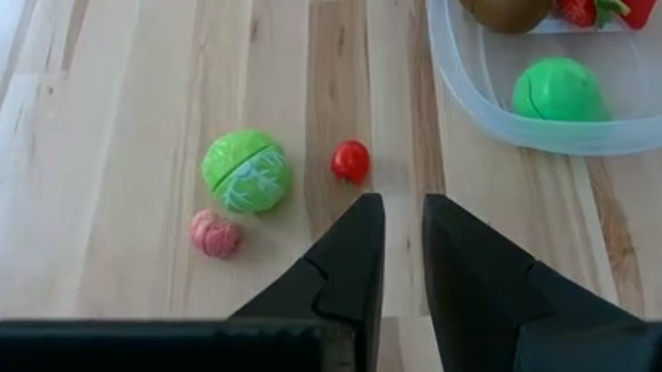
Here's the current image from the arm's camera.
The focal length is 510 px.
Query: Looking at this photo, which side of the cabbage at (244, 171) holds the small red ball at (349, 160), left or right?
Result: right
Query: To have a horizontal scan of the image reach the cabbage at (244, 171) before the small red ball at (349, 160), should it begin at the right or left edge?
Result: left
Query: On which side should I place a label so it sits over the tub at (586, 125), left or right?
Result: right
